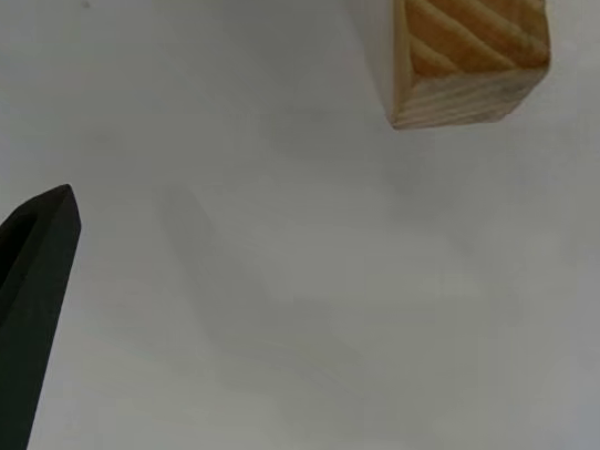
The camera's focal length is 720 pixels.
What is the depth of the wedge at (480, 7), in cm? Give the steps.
True size: about 2.7 cm
Endpoints: (392, 7), (546, 7)
Size in pixels = 546 - 392 = 154 px
Distance from the camera = focal length * true size / size in pixels = 720 * 2.7 / 154 = 12.6 cm
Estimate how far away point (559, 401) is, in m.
0.221
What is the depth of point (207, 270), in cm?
18.2
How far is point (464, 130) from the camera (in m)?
0.161
